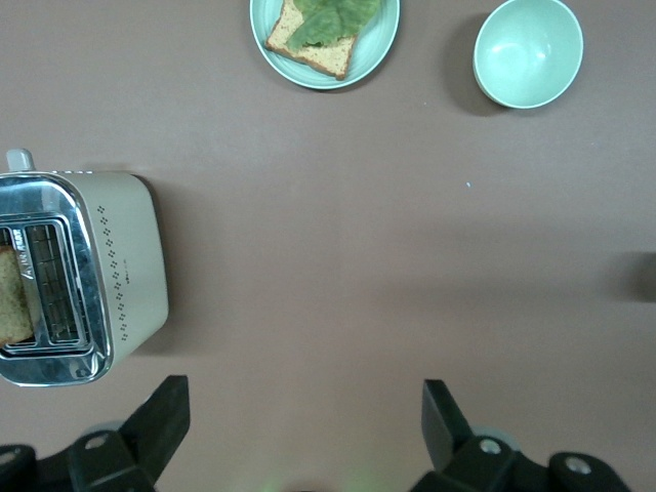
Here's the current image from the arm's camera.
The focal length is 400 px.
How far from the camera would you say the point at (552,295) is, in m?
roughly 0.614 m

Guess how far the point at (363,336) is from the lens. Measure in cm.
roughly 63.6 cm

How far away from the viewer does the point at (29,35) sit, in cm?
roughly 56.6 cm

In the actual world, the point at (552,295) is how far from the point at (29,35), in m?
roughly 0.865 m

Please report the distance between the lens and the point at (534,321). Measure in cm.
roughly 62.2 cm

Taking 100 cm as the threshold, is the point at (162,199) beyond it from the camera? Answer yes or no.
no

